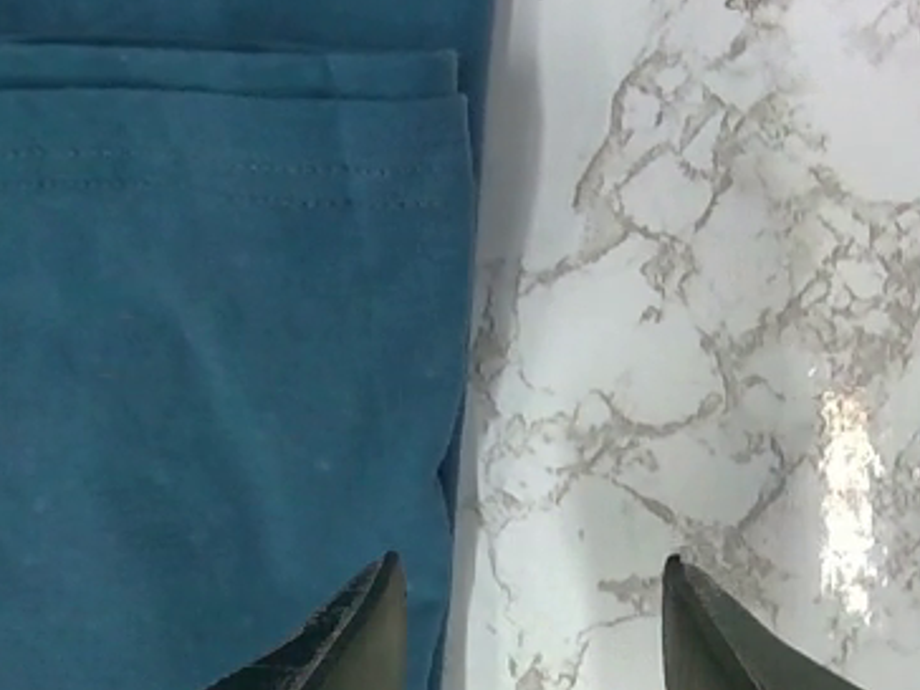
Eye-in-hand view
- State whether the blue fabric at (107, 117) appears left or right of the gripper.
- Left.
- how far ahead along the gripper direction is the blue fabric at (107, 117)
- 9.7 cm.
